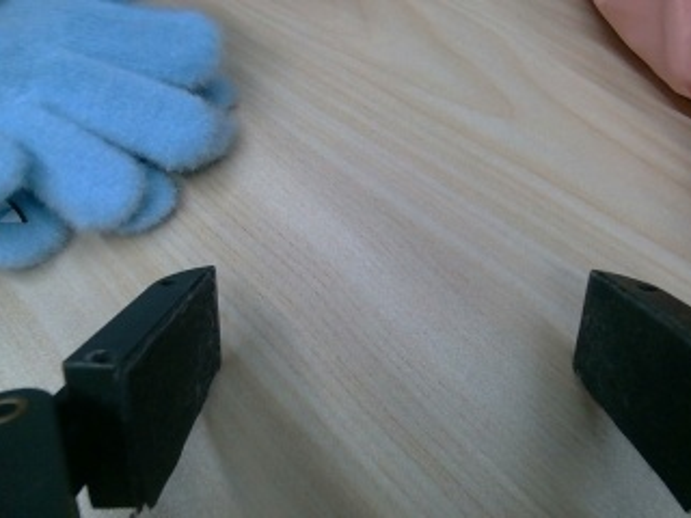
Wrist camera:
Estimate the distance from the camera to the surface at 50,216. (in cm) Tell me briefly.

About 11.7 cm from the camera.

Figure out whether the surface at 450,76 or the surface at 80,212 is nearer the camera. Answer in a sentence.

The surface at 80,212 is the nearer one.

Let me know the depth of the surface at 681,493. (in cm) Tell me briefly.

Roughly 6.4 cm.

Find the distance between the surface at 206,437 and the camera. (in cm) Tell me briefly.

Somewhere near 9.6 cm.

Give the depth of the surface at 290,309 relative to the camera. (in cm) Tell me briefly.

Maybe 10.9 cm.

